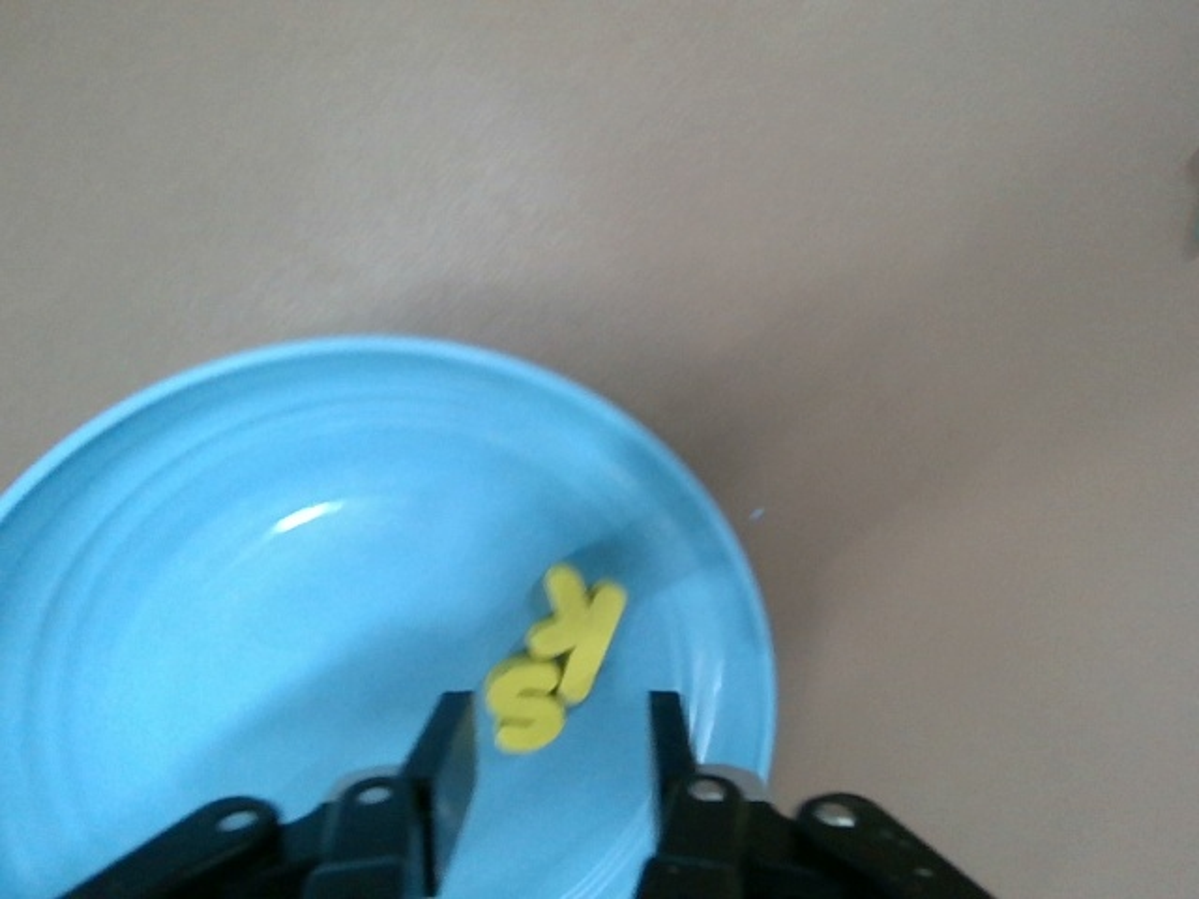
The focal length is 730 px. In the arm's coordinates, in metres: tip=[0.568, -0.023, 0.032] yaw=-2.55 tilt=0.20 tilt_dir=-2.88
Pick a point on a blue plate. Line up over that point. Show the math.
Blue plate: at (296, 542)
Spot straight below the gripper: (545, 676)
Offset right in the picture: about -0.060 m
Offset up in the picture: about 0.040 m
Picture right, in the arm's axes = (cos(yaw), sin(yaw)) = (cos(-2.55), sin(-2.55)) = (-0.830, -0.558)
Picture up, in the arm's axes = (-sin(yaw), cos(yaw)) = (0.558, -0.830)
Move = offset right * picture right + offset up * picture up = -0.060 * (-0.830, -0.558) + 0.040 * (0.558, -0.830) = (0.072, 0.000) m
Goal = tip + move = (0.568, -0.023) + (0.072, 0.000) = (0.640, -0.023) m
Length of the move = sqrt(0.072^2 + 0.000^2) = 0.072 m
Already lined up (within 0.02 m)? 0.072 >= 0.02, so no
